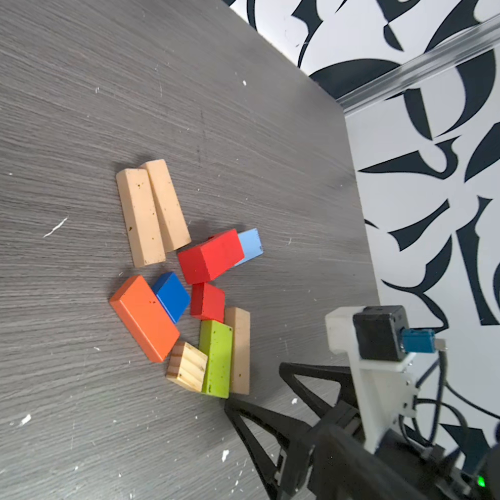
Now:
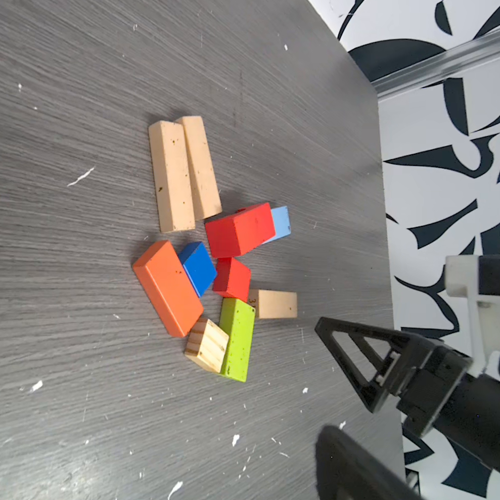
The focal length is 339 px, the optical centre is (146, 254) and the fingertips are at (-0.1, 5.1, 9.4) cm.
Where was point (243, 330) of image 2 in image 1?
[222, 349]
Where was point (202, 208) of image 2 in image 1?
[171, 240]
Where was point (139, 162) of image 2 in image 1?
[109, 206]
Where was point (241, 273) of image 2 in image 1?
[215, 296]
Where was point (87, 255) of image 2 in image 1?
[66, 296]
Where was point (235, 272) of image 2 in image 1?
[209, 295]
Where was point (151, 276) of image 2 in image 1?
[126, 308]
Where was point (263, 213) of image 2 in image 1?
[230, 239]
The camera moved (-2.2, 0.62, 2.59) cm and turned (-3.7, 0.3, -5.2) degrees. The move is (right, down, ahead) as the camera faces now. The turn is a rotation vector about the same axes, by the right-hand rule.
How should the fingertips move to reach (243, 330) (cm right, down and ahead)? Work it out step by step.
Same point in image 1: (222, 349)
Lens distortion: small
Without the rotation = (222, 349) rotated by (3.7, -0.3, 5.2) degrees = (211, 332)
Parallax in x = 211 - 243 = -32 px
Pixels from centre = 211 - 146 = 65 px
Depth = (focal length · move right - pixels from centre · move ahead) / parallax = (339 · (-2.2) - 65 · 2.59) / (-32) = (-745.8 - 168.35) / (-32) = -914.15 / (-32) = 28.6 cm
Right of the camera ≈ 8.2 cm
Down from the camera ≈ 6.0 cm
From the fingertips = (right, down, depth) - fingertips = (8.2, 6.0, 28.6) - (-0.1, 5.1, 9.4) = (8.3, 0.9, 19.2) cm
Between the fingers? no
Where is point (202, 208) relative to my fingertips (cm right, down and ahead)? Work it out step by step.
Same point in image 1: (171, 240)
Lens distortion: small
Without the rotation = (171, 240) rotated by (3.7, -0.3, 5.2) degrees = (171, 220)
Parallax in x = 171 - 202 = -31 px
Pixels from centre = 171 - 146 = 25 px
Depth = (focal length · move right - pixels from centre · move ahead) / parallax = (339 · (-2.2) - 25 · 2.59) / (-31) = (-745.8 - 64.75) / (-31) = -810.55 / (-31) = 26.1 cm
Right of the camera ≈ 4.3 cm
Down from the camera ≈ -3.3 cm
From the fingertips = (right, down, depth) - fingertips = (4.3, -3.3, 26.1) - (-0.1, 5.1, 9.4) = (4.4, -8.4, 16.7) cm
Between the fingers? no
